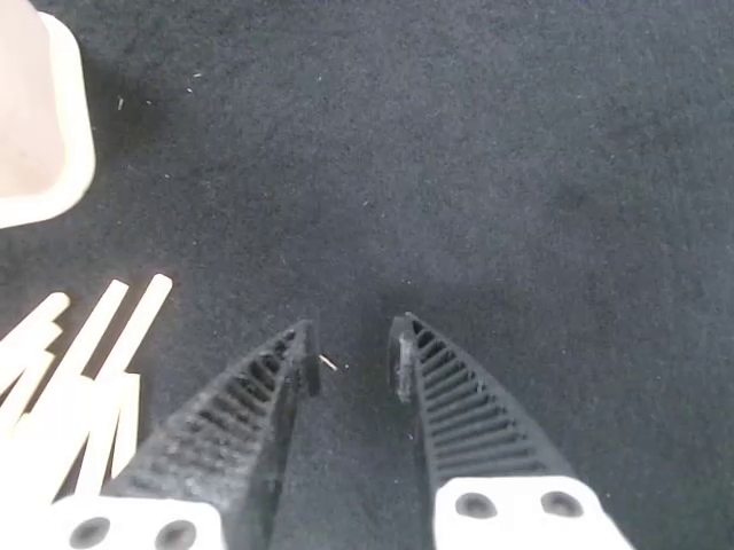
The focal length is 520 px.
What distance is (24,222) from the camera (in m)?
0.158

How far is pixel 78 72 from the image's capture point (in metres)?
0.166

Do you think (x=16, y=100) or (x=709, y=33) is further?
(x=709, y=33)

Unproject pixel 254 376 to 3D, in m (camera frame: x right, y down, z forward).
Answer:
(-0.027, 0.022, 0.111)

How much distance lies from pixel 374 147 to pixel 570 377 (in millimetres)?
93

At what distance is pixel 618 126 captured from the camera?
171 mm

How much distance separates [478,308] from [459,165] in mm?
47

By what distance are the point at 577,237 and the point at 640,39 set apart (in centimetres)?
7.6

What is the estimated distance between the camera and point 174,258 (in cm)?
15.7

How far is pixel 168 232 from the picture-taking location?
0.520 ft

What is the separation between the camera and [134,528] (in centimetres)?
7.1

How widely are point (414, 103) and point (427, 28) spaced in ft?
0.094

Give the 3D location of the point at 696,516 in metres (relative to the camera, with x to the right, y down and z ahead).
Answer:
(0.090, 0.068, 0.146)

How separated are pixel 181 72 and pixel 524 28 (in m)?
0.116

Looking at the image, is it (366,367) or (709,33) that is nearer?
(366,367)

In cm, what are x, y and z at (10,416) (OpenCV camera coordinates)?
(-10.2, 3.9, 14.3)

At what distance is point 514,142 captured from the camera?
0.168 metres

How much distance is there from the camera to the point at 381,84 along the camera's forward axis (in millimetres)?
171

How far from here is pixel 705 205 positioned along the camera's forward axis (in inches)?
6.52

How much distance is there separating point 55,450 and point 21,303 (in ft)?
0.146
